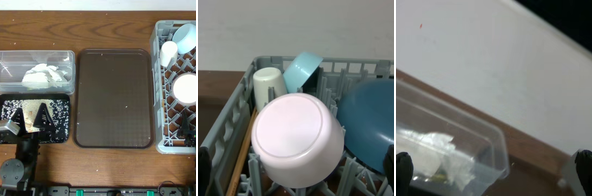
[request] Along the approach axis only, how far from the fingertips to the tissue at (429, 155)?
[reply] Approx. 13.5 cm.
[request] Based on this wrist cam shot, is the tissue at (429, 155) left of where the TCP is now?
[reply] Yep
